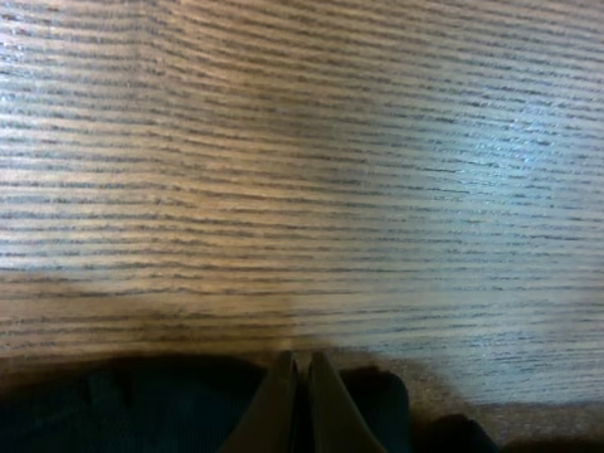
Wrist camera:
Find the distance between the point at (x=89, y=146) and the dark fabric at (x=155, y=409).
61 mm
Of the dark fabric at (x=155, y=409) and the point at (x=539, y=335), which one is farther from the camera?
the point at (x=539, y=335)
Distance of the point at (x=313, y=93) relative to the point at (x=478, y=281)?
70 mm
